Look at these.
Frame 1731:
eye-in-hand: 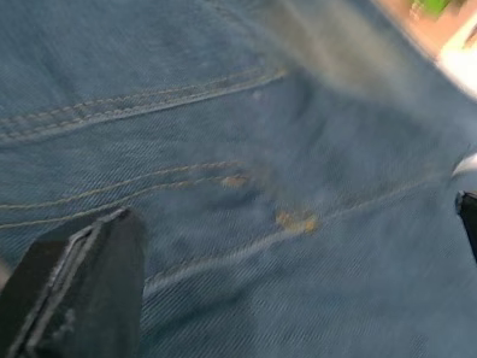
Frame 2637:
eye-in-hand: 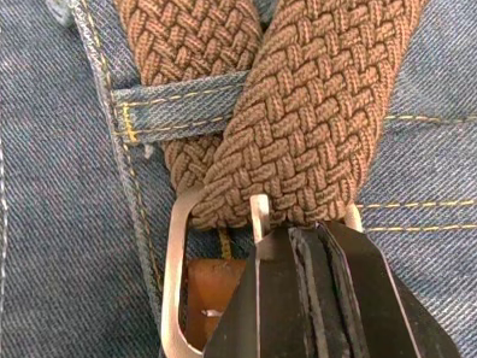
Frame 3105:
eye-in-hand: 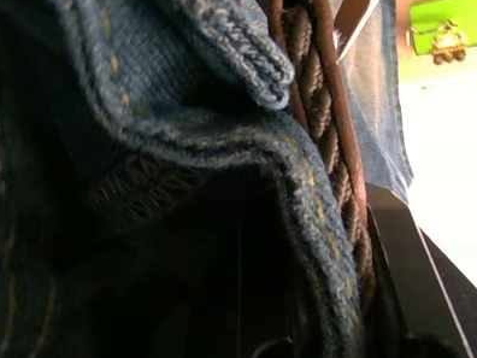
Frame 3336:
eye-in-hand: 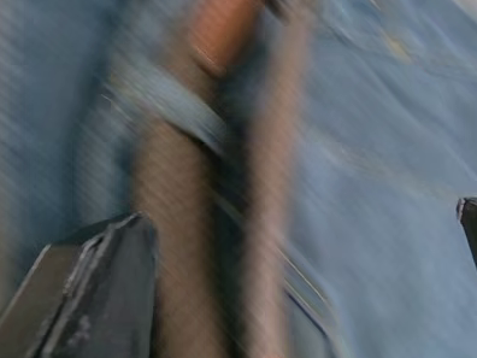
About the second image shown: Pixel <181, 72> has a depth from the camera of 106 millimeters.
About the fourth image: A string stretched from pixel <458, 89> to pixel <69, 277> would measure 305 millimeters.
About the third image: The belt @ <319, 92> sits 65 millimeters from the camera.
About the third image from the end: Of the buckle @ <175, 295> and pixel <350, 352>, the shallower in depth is pixel <350, 352>.
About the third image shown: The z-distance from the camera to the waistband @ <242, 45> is 57 millimeters.
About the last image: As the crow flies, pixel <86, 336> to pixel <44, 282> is 9 millimeters.
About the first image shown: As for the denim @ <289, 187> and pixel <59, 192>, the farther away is the denim @ <289, 187>.
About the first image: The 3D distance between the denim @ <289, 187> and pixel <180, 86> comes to 69 millimeters.
